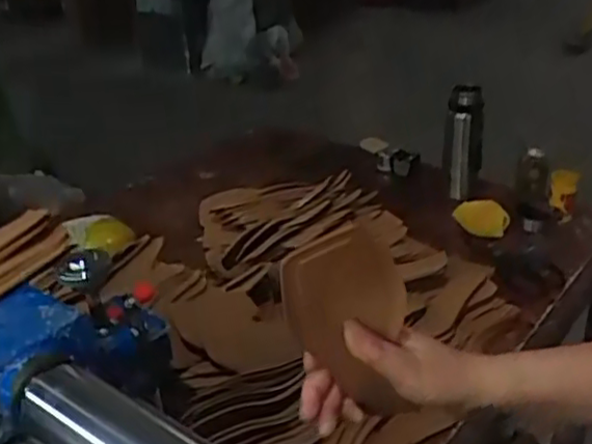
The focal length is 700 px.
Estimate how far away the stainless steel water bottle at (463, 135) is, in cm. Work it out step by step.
Endpoints: (466, 84), (459, 200)
Actual size ~ 20.7 cm
Size in the image = sqrt((466 - 459)**2 + (200 - 84)**2) = 116 px
Depth = focal length * actual size / size in the image = 700 * 20.7 / 116 = 124.9 cm
